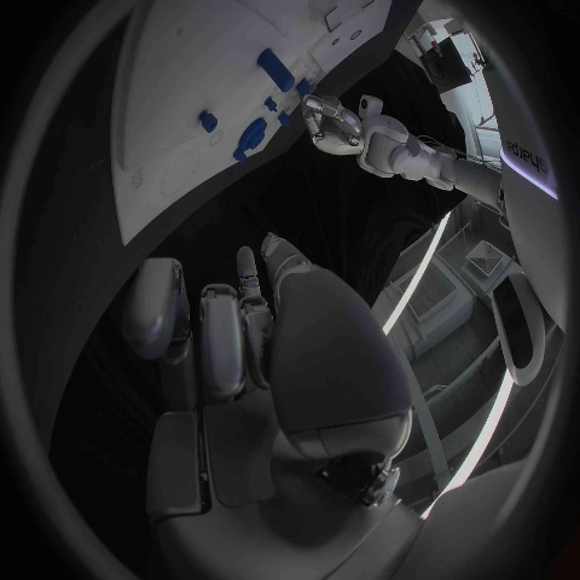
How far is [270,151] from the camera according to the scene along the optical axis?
0.471 meters

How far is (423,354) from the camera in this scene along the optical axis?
159.8 cm

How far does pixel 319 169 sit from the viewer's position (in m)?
0.759

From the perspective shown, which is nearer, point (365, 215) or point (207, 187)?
point (207, 187)

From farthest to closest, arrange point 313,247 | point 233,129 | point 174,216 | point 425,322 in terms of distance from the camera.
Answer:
point 425,322, point 313,247, point 174,216, point 233,129

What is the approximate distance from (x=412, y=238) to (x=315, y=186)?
1.023 meters

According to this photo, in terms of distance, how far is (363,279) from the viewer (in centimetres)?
100.5

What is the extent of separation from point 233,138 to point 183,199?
12.1 cm

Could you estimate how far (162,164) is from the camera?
122 mm

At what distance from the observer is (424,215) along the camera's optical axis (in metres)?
1.007

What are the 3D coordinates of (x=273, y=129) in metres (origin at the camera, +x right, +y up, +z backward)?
(-0.030, 0.314, -0.324)

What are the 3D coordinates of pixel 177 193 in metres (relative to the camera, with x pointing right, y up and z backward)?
(-0.159, 0.113, -0.191)

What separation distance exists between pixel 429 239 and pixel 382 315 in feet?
4.365

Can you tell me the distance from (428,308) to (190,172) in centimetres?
256.3

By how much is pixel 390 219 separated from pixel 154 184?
49.64 inches

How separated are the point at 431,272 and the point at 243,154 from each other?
106.12 inches

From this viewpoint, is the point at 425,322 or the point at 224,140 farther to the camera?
the point at 425,322

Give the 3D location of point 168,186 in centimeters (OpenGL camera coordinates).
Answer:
(-15.0, 10.6, -16.0)

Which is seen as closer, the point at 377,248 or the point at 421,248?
the point at 377,248

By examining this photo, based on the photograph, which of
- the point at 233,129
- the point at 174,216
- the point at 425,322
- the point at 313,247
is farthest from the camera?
the point at 425,322

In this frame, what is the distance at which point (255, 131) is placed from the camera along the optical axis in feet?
0.750

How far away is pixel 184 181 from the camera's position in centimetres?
18.6

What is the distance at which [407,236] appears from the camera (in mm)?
1126
